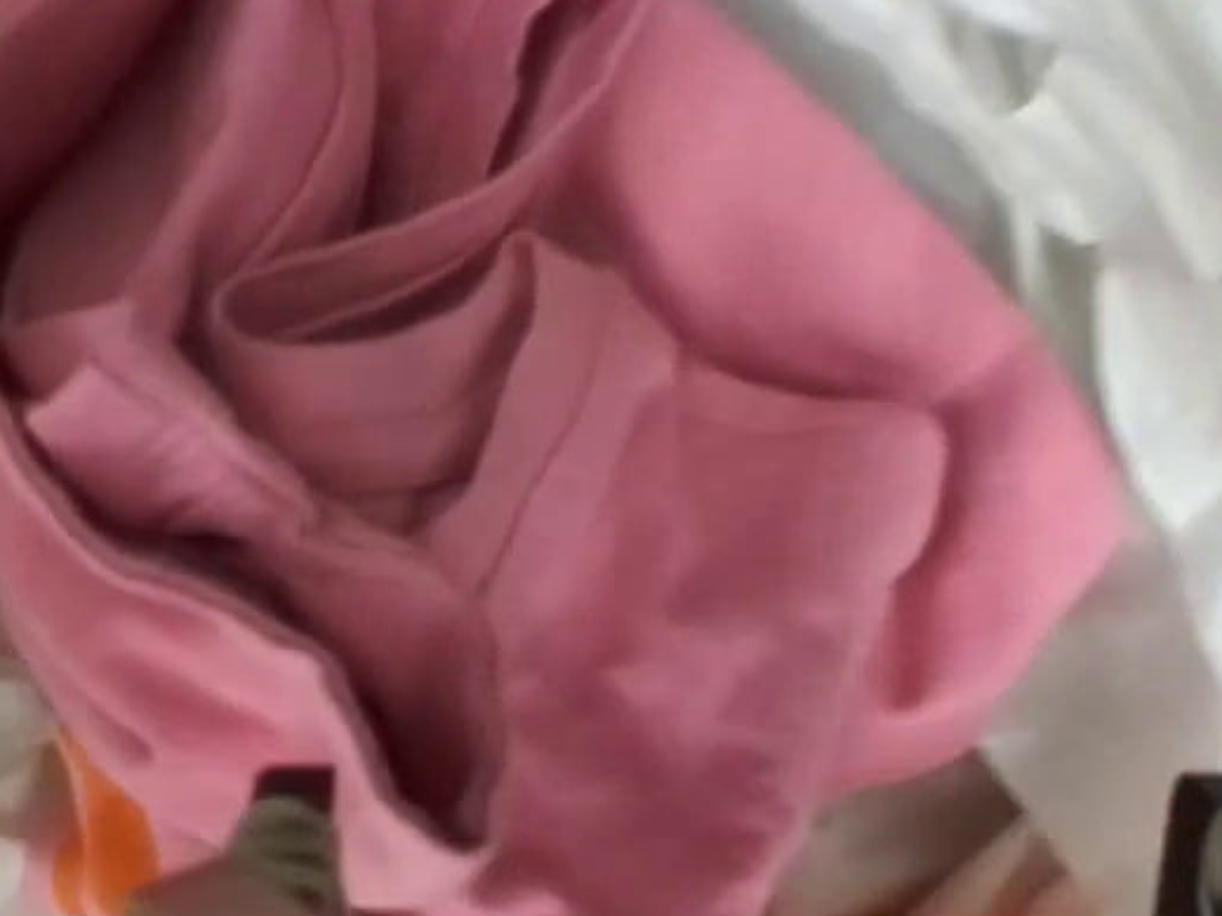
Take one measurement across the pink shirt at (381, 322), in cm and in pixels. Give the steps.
Real span ~ 13.3 cm
Opposite edges: (34, 675), (701, 0)
Span in pixels = sqrt((701 - 34)**2 + (675 - 0)**2) = 949 px
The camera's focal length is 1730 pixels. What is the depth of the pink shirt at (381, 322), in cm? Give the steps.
Depth = focal length * real span / span in pixels = 1730 * 13.3 / 949 = 24.2 cm
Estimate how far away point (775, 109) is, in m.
0.249
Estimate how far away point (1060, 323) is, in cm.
25.7
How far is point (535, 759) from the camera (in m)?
0.240
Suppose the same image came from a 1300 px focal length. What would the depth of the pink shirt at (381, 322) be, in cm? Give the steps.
Depth = focal length * real span / span in pixels = 1300 * 13.3 / 949 = 18.2 cm
